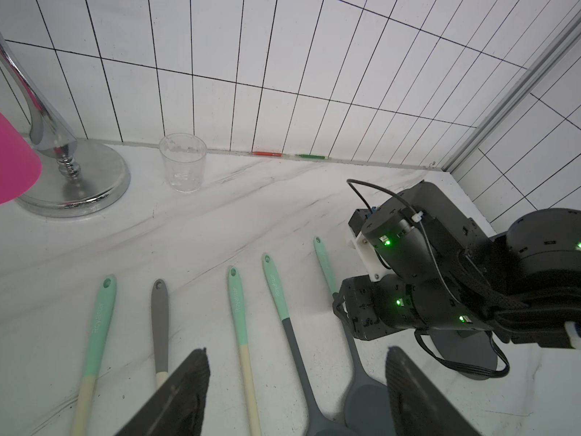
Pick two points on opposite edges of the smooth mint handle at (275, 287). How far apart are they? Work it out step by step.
Actual size ≈ 10.6 cm
Endpoints: (265, 253), (285, 319)
Size in pixels = √((285 − 265)² + (319 − 253)²) = 69 px
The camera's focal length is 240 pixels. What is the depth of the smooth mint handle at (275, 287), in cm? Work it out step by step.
Distance from the camera = focal length × actual size / size in pixels = 240 × 10.6 / 69 = 36.9 cm
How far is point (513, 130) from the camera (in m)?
0.671
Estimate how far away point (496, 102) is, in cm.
68.8
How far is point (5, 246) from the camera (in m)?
0.311
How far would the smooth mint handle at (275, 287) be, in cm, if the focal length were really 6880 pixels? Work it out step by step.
Distance from the camera = focal length × actual size / size in pixels = 6880 × 10.6 / 69 = 1056.9 cm
